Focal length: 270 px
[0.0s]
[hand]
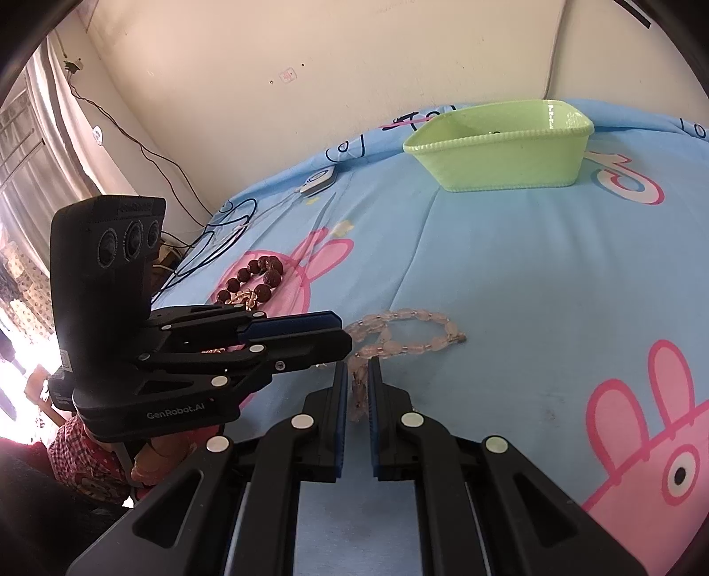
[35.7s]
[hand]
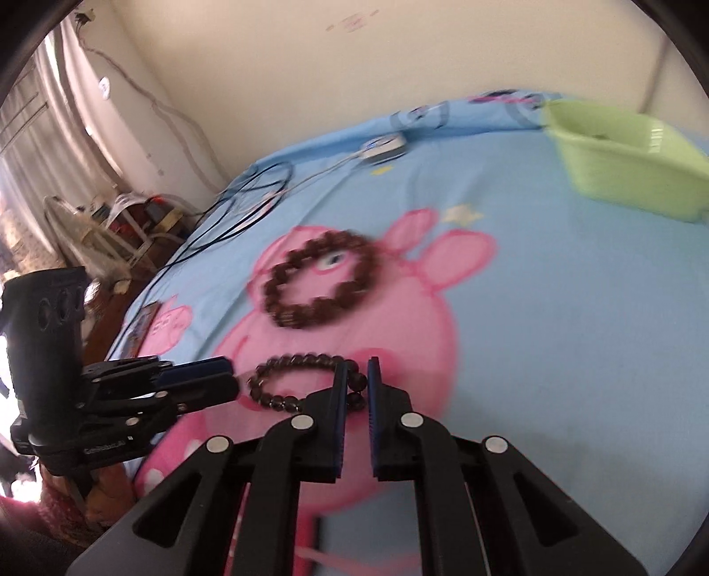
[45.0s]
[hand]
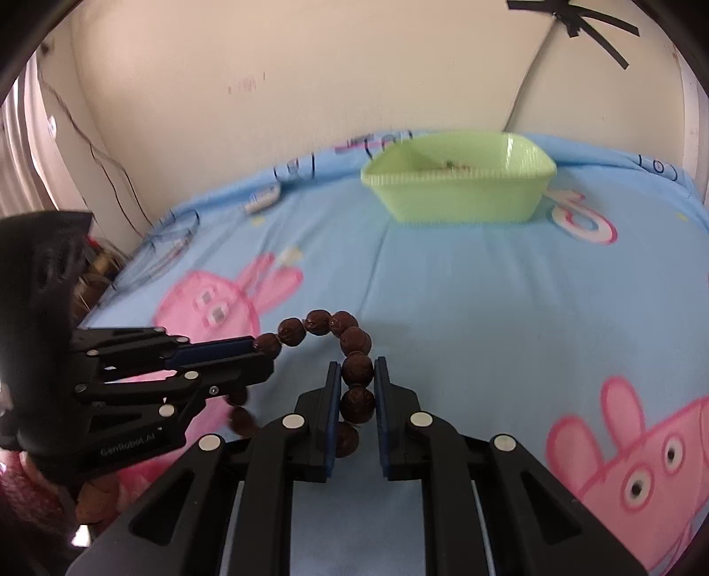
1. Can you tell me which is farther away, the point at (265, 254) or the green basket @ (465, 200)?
Of the point at (265, 254) and the green basket @ (465, 200), the more distant from the viewpoint is the point at (265, 254).
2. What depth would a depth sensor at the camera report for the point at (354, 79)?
The image puts the point at (354, 79) at a depth of 29.4 cm.
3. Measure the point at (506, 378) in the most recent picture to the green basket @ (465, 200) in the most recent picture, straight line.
The straight-line distance between the point at (506, 378) in the most recent picture and the green basket @ (465, 200) in the most recent picture is 14.2 cm.
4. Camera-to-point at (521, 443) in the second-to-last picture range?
The point at (521, 443) in the second-to-last picture has a depth from the camera of 8.4 cm.
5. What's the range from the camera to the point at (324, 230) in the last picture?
The camera sees the point at (324, 230) in the last picture at a depth of 28.7 cm.
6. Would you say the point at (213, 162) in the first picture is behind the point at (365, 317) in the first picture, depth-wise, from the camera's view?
yes
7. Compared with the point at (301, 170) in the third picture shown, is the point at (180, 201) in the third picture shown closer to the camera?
no
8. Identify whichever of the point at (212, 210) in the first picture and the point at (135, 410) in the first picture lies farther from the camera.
Seen from the camera, of the point at (212, 210) in the first picture and the point at (135, 410) in the first picture the further one is the point at (212, 210) in the first picture.
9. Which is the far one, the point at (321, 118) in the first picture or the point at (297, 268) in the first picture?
Between the point at (297, 268) in the first picture and the point at (321, 118) in the first picture, the one that lies farther from the camera is the point at (321, 118) in the first picture.
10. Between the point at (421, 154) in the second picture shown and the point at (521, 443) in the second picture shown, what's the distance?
The estimated distance from the point at (521, 443) in the second picture shown to the point at (421, 154) in the second picture shown is 30.8 cm.
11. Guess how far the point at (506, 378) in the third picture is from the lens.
Measured from the camera, the point at (506, 378) in the third picture is 12.3 cm away.
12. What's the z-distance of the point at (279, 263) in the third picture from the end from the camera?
The distance from the camera to the point at (279, 263) in the third picture from the end is 26.3 cm.
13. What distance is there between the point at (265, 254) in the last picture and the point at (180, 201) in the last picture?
In the real scene, the point at (265, 254) in the last picture and the point at (180, 201) in the last picture are separated by 48.0 cm, point to point.
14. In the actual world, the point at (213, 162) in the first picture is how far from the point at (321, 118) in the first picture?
The real-world distance between the point at (213, 162) in the first picture and the point at (321, 118) in the first picture is approximately 36.6 cm.
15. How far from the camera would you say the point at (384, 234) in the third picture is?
The distance between the lens and the point at (384, 234) in the third picture is 24.9 cm.
